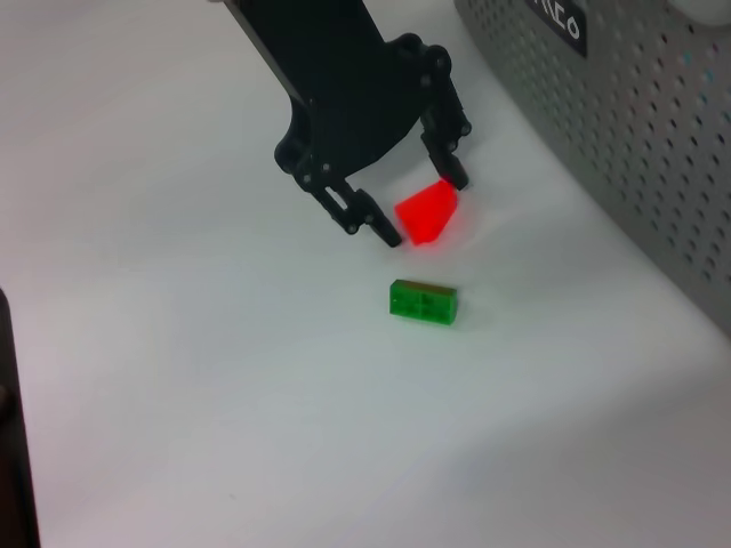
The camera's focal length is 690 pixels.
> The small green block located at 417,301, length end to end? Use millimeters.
I'd guess 33 mm.
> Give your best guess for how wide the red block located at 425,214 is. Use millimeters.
It measures about 33 mm.
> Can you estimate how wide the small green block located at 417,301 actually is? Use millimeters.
It's about 17 mm across.
